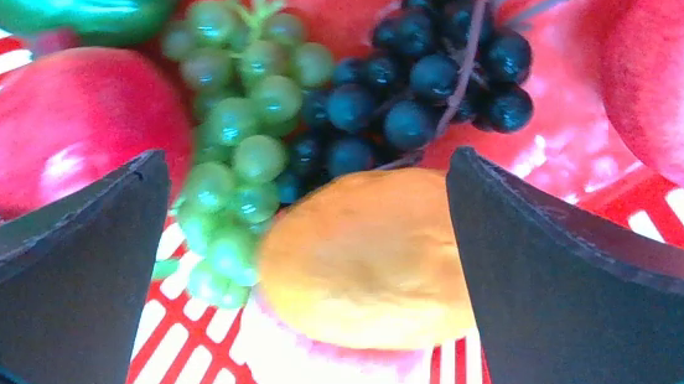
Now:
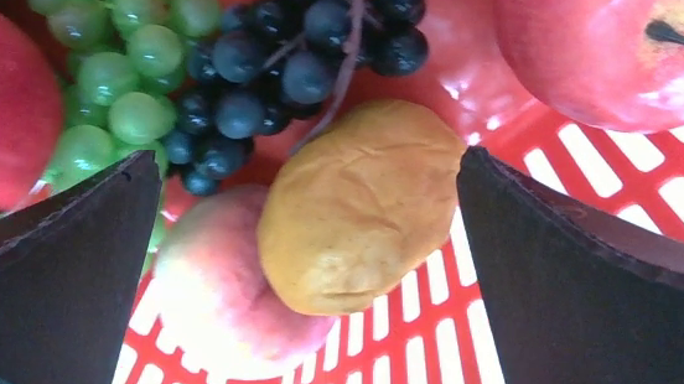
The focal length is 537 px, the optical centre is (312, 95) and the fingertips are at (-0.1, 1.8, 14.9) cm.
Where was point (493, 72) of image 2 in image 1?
[597, 134]
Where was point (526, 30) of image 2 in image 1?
[636, 100]
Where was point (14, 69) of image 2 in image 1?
[158, 111]
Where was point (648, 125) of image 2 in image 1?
out of view
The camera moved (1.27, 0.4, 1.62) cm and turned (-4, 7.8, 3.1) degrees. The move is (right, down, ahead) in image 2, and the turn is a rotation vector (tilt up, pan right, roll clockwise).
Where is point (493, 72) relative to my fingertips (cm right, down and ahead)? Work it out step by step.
In image 1: (597, 134)
Lens distortion: small, but there's too little parallax to triangulate reliably
Depth by eye ~ 21.2 cm
Right of the camera = (x - centre x) * depth / focal length = (493 - 312) * 21.2 / 537 = 7.1 cm
Down from the camera = (y - centre y) * depth / focal length = (72 - 95) * 21.2 / 537 = -0.9 cm
Offset = (right, down, depth) - fingertips = (7.1, -0.9, 21.2) - (-0.1, 1.8, 14.9) = (7.2, -2.7, 6.3) cm
If I closed now, would that point be between the fingertips? no
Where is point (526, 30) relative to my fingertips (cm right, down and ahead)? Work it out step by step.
In image 1: (636, 100)
Lens distortion: small
With the camera's turn undone = (636, 100) rotated by (4, -7.8, -3.1) degrees = (543, 49)
Shift in y = 49 - 30 = 19 px
Pixels from centre = 49 - 95 = -46 px
Depth = (focal length * move down - pixels from centre * move ahead) / shift = (537 * 0.4 - (-46) * 1.62) / 19 = (214.8 - (-74.52)) / 19 = 289.32 / 19 = 15.2 cm
Right of the camera = (x - centre x) * depth / focal length = (526 - 312) * 15.2 / 537 = 6.1 cm
Down from the camera = (y - centre y) * depth / focal length = (30 - 95) * 15.2 / 537 = -1.8 cm
Offset = (right, down, depth) - fingertips = (6.1, -1.8, 15.2) - (-0.1, 1.8, 14.9) = (6.2, -3.6, 0.3) cm
If I closed now, would that point be between the fingertips? no
